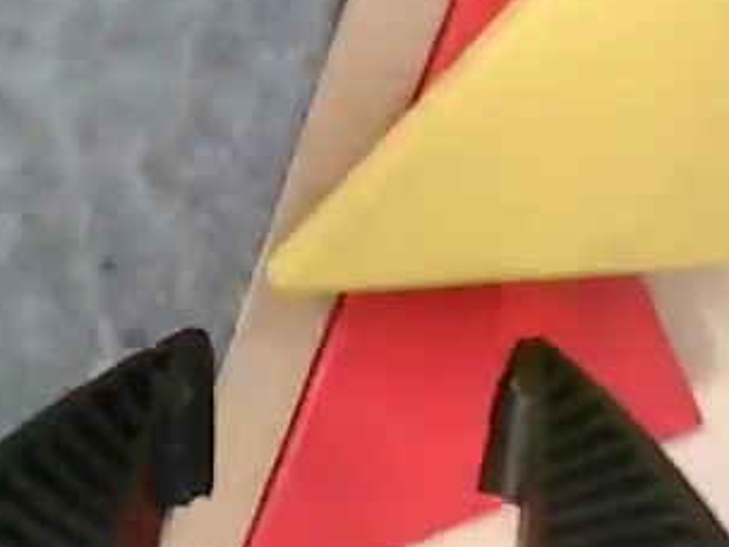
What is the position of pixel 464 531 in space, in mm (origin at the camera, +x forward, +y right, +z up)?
(153, 14, -35)

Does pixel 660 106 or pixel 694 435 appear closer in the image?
pixel 660 106

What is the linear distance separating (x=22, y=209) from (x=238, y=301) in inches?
1.18

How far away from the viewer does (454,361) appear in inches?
5.29

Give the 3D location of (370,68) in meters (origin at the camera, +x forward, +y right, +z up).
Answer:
(0.120, 0.001, 0.023)

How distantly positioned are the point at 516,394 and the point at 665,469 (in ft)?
0.055

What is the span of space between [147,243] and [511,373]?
0.162ft

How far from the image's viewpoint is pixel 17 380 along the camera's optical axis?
14.5 centimetres

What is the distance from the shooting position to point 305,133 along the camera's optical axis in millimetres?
125

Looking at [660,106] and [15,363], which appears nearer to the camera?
[660,106]

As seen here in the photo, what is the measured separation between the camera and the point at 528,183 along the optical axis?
12.0cm

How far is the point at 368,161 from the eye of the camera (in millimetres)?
121

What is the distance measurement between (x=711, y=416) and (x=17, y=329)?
0.303ft

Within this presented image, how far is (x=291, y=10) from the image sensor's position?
12.5 centimetres

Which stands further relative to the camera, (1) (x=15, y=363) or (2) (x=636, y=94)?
(1) (x=15, y=363)

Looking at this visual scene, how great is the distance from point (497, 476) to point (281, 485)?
3.4 centimetres

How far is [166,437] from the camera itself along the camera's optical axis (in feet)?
0.365

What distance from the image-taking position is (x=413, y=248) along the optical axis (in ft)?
0.401

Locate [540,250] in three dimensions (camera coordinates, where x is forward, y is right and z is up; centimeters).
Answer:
(12.4, 2.0, 0.3)

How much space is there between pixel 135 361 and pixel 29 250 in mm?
30

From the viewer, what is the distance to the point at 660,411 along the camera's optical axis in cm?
14.0
